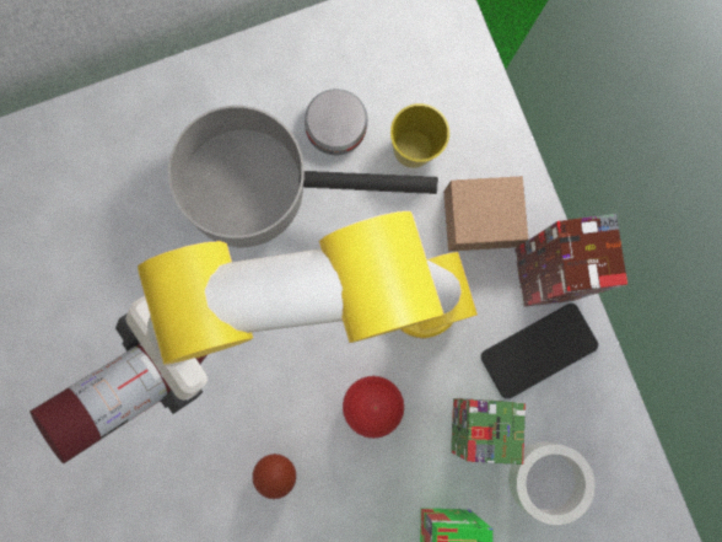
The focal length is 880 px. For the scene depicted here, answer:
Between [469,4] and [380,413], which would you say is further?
[469,4]

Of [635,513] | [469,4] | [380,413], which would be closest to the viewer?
[380,413]

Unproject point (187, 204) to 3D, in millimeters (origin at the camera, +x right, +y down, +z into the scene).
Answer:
(-234, -89, 1181)

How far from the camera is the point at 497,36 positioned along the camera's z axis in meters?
2.209

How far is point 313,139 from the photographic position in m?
1.172

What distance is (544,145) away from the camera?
194.3 centimetres

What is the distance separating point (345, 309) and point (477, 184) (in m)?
0.578

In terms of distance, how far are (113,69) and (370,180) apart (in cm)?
44.3

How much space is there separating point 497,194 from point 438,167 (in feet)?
0.354

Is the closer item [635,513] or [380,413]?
[380,413]

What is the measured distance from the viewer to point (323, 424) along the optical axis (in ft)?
3.801

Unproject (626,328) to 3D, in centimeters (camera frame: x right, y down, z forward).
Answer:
(56.0, 12.2, 186.8)

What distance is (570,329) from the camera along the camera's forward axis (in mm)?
1182

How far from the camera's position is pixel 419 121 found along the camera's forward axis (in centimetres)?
117.8

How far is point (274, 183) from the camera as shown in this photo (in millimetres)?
1191

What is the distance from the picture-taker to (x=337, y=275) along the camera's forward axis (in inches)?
23.69

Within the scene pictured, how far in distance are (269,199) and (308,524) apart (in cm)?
43.1
